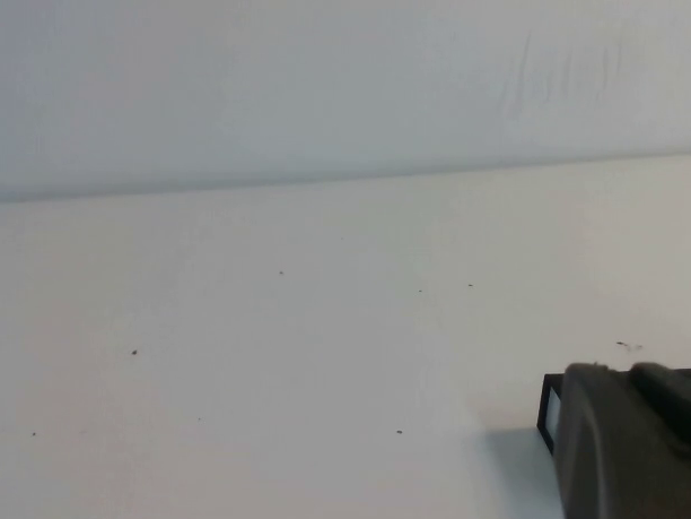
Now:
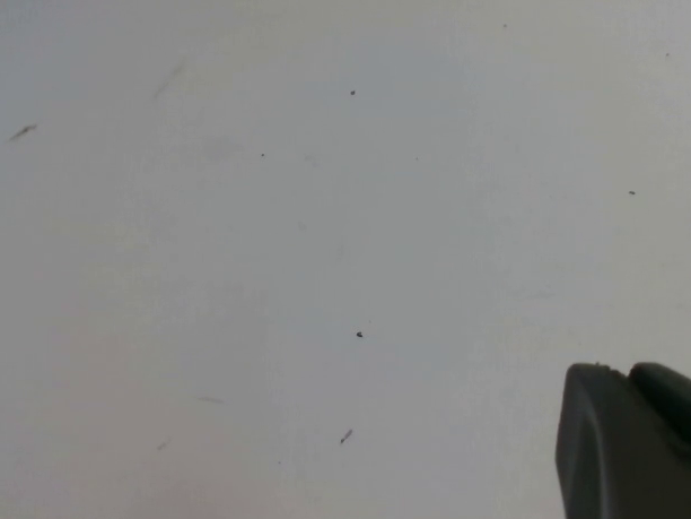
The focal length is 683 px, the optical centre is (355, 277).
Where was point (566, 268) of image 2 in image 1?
[327, 512]
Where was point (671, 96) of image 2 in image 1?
[408, 321]
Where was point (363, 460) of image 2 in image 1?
out of view
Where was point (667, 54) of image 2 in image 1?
[402, 282]
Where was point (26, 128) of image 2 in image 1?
out of view
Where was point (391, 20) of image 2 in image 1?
[154, 266]
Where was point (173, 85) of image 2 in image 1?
out of view
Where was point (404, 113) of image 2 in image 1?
[167, 362]
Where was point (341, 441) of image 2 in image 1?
out of view
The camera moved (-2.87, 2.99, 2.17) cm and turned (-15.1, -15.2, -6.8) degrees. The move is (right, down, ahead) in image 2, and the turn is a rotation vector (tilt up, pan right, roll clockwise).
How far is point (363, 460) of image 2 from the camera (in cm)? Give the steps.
In image 1: out of view, so can't triangulate
Estimated depth ≈ 24.5 cm
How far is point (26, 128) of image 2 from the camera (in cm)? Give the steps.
In image 1: out of view, so can't triangulate
Estimated depth ≈ 41.5 cm
